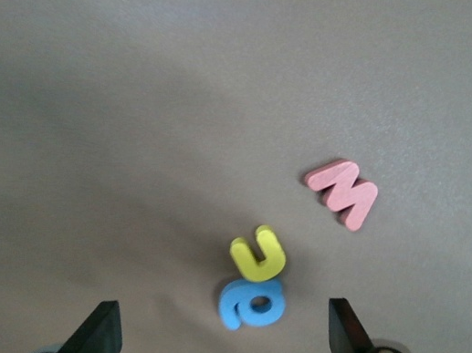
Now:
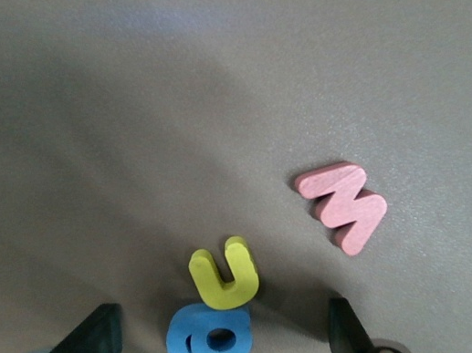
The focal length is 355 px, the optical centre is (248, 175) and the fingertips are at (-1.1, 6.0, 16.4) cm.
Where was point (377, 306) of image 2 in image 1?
[379, 268]
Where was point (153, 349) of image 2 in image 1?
[209, 316]
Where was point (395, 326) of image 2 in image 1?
[396, 281]
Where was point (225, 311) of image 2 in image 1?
[261, 282]
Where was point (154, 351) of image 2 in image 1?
[210, 317]
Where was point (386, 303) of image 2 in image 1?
[386, 265]
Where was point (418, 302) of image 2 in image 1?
[412, 262]
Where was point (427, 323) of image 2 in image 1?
[421, 278]
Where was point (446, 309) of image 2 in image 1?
[436, 265]
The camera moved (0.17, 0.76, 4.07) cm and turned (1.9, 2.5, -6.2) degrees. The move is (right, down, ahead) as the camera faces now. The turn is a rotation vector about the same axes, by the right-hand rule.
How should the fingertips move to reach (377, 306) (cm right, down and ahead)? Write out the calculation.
Match in image 1: (379, 268)
Lens distortion: small
Corrected for the turn = (379, 268) rotated by (-1.9, -2.5, 6.2) degrees = (352, 292)
Parallax in x = 352 - 377 = -25 px
Pixels from centre = 352 - 248 = 104 px
Depth = (focal length · move right - pixels from centre · move ahead) / parallax = (355 · 0.17 - 104 · 4.07) / (-25) = (60.35 - 423.28) / (-25) = -362.93 / (-25) = 14.5 cm
Right of the camera = (x - centre x) · depth / focal length = (377 - 248) · 14.5 / 355 = 5.3 cm
Down from the camera = (y - centre y) · depth / focal length = (306 - 175) · 14.5 / 355 = 5.4 cm
From the fingertips = (right, down, depth) - fingertips = (5.3, 5.4, 14.5) - (-1.1, 6.0, 16.4) = (6.4, -0.6, -1.9) cm
Between the fingers? no
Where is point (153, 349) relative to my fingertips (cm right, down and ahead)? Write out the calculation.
Match in image 1: (209, 316)
Lens distortion: small
Corrected for the turn = (209, 316) rotated by (-1.9, -2.5, 6.2) degrees = (177, 325)
Parallax in x = 177 - 153 = 24 px
Pixels from centre = 177 - 248 = -71 px
Depth = (focal length · move right - pixels from centre · move ahead) / parallax = (355 · 0.17 - (-71) · 4.07) / 24 = (60.35 - (-288.97)) / 24 = 349.32 / 24 = 14.6 cm
Right of the camera = (x - centre x) · depth / focal length = (153 - 248) · 14.6 / 355 = -3.9 cm
Down from the camera = (y - centre y) · depth / focal length = (349 - 175) · 14.6 / 355 = 7.2 cm
From the fingertips = (right, down, depth) - fingertips = (-3.9, 7.2, 14.6) - (-1.1, 6.0, 16.4) = (-2.8, 1.2, -1.8) cm
Between the fingers? maybe
